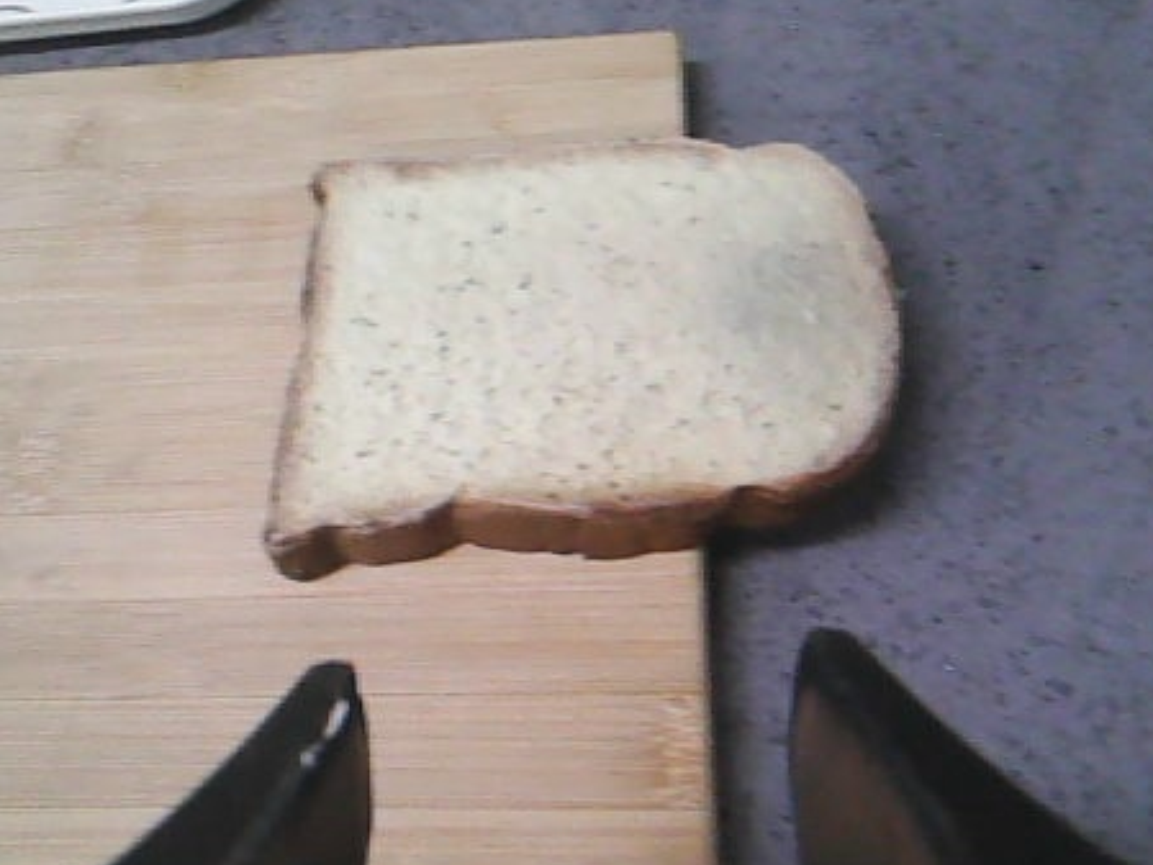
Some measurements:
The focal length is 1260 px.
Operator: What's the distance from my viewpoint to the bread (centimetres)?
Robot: about 28.2 cm
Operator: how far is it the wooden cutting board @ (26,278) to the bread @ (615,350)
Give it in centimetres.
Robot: about 16.7 cm
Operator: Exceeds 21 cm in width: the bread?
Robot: no
